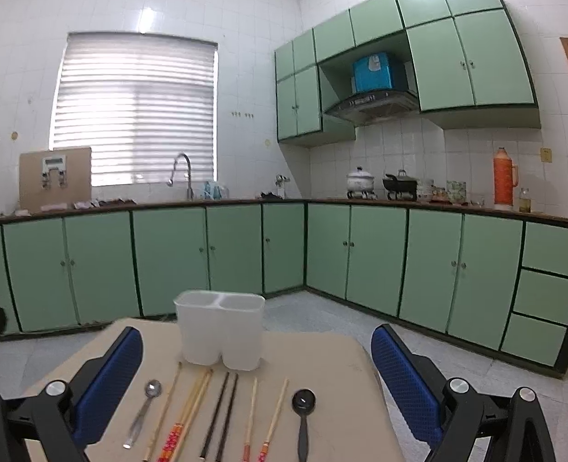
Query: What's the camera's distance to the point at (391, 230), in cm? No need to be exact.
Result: 169 centimeters, roughly.
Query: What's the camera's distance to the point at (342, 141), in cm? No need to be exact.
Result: 263 centimeters, roughly.
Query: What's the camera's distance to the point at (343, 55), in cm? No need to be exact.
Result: 196 centimeters, roughly.
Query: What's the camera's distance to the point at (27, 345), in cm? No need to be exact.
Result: 105 centimeters, roughly.
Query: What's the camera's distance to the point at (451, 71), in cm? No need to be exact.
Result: 127 centimeters, roughly.
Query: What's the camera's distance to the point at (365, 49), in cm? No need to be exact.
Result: 181 centimeters, roughly.
